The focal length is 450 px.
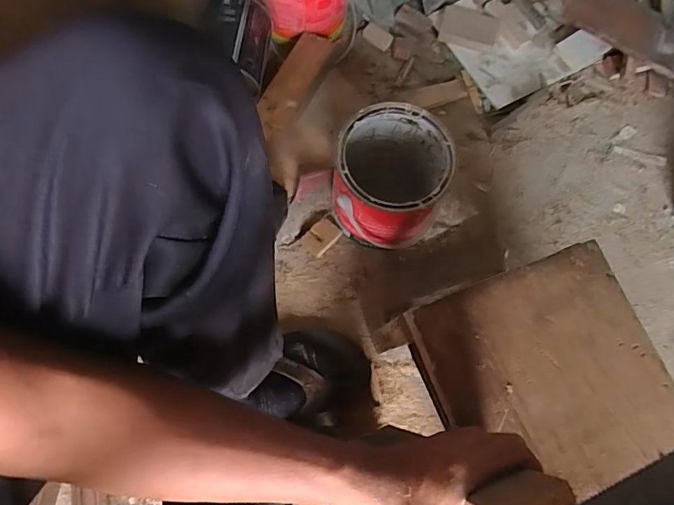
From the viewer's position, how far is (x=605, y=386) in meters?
0.44

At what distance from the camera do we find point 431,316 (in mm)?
438

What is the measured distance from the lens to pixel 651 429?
17.07 inches

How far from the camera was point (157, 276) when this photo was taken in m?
0.27

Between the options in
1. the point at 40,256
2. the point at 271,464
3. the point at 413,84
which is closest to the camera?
the point at 40,256

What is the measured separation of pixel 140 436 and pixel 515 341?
33.9 centimetres

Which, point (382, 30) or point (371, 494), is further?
point (382, 30)

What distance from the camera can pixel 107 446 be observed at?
0.866ft

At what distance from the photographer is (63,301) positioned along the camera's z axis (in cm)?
25.8

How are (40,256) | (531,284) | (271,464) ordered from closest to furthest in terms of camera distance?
(40,256) → (271,464) → (531,284)

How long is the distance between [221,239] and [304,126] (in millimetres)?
475

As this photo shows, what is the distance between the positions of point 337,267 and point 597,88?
1.852ft

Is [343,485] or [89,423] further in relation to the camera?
[343,485]

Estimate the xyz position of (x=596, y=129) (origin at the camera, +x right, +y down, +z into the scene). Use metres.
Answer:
(0.446, -0.211, 0.774)

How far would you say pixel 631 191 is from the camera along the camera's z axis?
74.5 centimetres

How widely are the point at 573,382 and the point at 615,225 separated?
1.325 feet

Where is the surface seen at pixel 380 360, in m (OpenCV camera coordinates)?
(0.062, 0.155, 0.648)

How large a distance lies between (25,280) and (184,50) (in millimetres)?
149

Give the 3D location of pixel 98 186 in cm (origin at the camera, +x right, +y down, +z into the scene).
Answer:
(-11.6, -3.2, 22.2)

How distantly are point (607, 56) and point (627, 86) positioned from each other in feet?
0.21

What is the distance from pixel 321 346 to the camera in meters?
0.61

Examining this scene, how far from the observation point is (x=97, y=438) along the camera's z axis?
26.1cm

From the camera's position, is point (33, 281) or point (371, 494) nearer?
point (33, 281)
